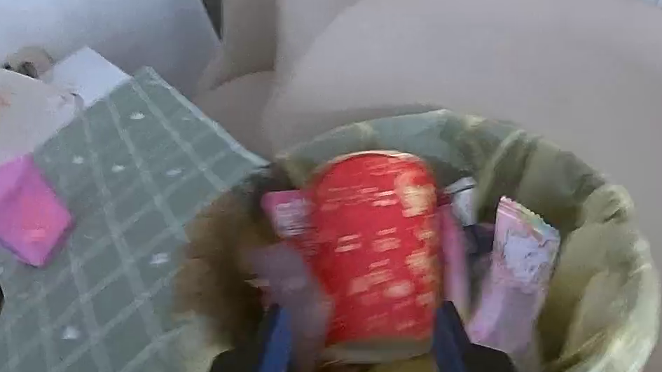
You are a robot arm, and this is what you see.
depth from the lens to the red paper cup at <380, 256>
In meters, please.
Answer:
0.177 meters
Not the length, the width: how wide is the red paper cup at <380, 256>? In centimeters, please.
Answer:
6.0 centimeters
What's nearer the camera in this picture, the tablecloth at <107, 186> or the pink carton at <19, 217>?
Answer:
the pink carton
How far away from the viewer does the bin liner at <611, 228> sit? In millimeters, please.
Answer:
173 millimeters
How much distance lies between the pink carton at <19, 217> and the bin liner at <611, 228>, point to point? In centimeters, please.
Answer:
44.6 centimeters
